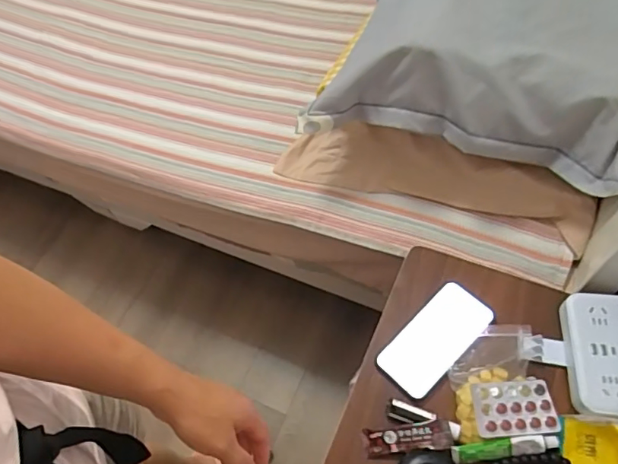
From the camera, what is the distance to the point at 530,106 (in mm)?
687

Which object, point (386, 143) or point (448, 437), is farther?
point (386, 143)

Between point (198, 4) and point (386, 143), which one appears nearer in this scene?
point (386, 143)

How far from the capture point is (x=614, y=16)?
0.727 metres

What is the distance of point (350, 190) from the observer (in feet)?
2.787

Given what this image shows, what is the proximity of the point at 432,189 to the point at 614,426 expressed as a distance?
1.342 ft

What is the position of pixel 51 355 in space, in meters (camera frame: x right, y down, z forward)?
(-0.186, 0.089, 0.355)

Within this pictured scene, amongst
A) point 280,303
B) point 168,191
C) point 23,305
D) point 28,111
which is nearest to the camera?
point 23,305

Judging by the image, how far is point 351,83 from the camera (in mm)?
746

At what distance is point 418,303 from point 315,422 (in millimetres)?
586

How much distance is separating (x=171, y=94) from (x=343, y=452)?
2.484 feet

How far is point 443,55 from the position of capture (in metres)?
0.688

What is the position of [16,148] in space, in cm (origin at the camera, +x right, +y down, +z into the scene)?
(-63.7, -18.1, 106.6)

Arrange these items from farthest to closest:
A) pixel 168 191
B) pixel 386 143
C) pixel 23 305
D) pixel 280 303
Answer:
pixel 280 303
pixel 168 191
pixel 386 143
pixel 23 305

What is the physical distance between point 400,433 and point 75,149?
810 millimetres

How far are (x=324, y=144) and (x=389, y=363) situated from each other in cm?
41.4

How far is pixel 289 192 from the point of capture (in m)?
0.876

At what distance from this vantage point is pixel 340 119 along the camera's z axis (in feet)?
2.506

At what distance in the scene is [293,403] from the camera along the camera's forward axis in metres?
1.177

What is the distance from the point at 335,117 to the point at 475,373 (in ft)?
1.321

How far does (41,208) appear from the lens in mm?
1483

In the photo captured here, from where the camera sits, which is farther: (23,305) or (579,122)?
(579,122)

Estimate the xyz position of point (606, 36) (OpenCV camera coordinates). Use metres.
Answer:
(0.404, -0.267, 0.712)
